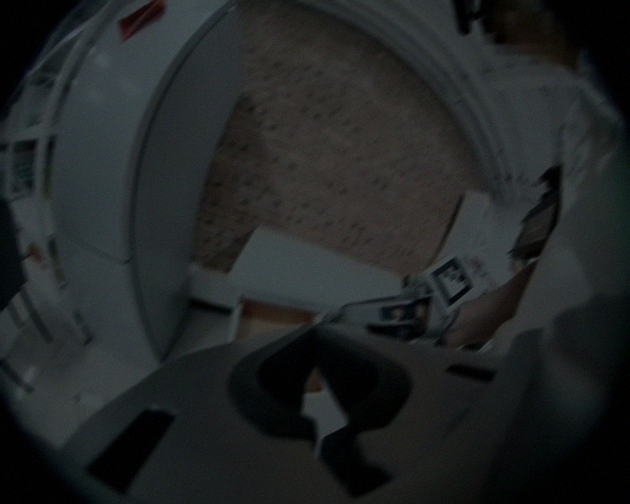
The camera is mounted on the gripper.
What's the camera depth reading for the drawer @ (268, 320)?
561 mm
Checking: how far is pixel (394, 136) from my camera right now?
865 mm
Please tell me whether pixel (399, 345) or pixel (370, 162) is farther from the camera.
pixel (370, 162)
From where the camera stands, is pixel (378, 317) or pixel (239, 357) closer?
pixel (239, 357)
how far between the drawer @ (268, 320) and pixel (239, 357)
578 mm
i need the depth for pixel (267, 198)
848 mm
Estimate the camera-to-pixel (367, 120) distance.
786 mm
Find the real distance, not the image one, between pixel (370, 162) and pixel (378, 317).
1063 mm
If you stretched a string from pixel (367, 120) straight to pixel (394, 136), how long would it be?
247 mm
